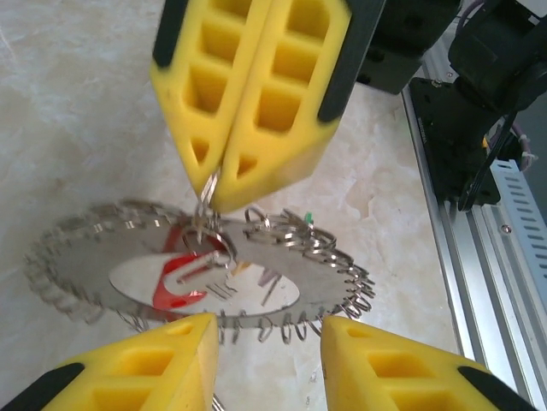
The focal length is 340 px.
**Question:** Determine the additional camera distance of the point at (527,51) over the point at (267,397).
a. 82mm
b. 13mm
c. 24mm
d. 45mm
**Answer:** d

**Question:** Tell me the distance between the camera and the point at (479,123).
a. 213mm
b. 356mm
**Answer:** b

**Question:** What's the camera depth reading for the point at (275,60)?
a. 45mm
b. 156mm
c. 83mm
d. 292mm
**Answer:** c

